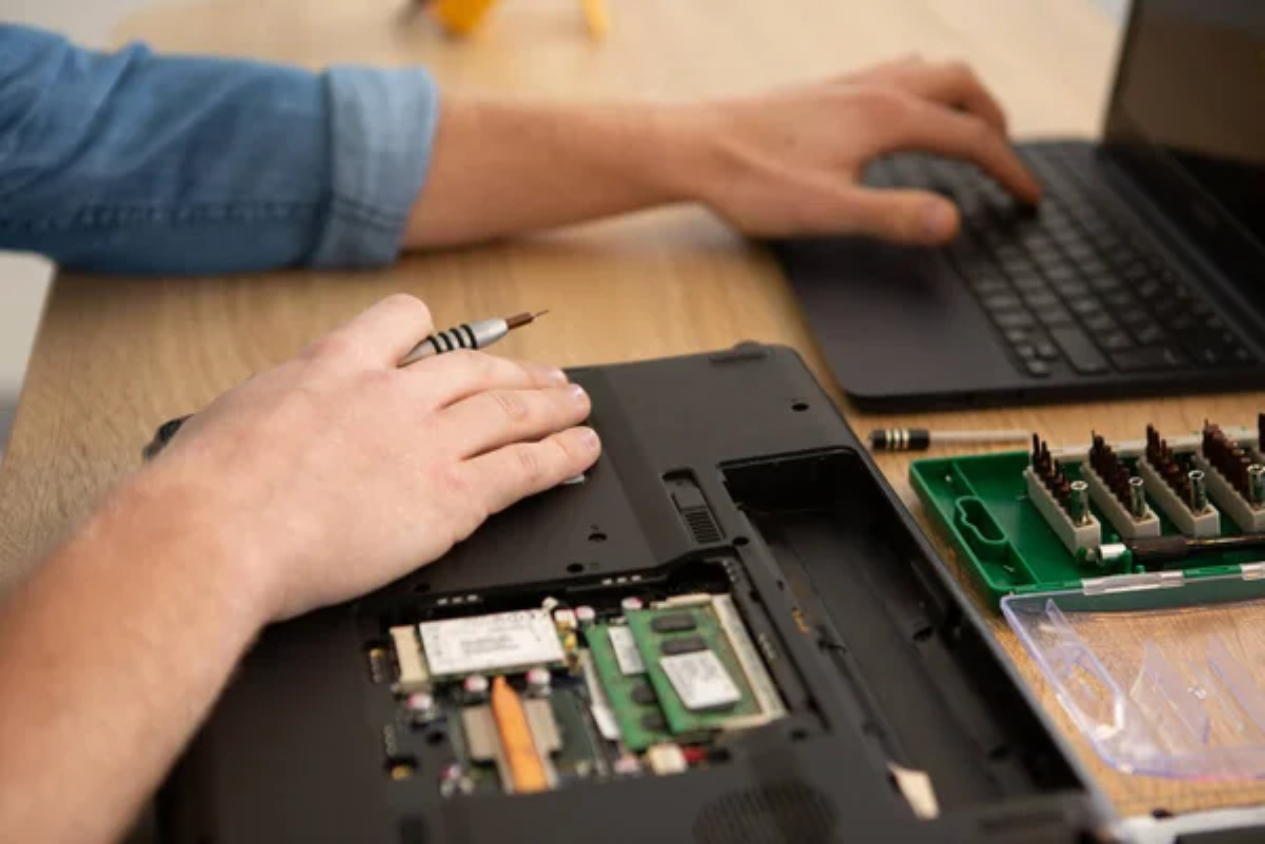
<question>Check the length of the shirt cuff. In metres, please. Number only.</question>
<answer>0.094</answer>
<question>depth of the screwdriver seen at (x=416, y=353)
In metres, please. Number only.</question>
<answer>0.951</answer>
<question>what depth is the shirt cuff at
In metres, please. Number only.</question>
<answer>1.118</answer>
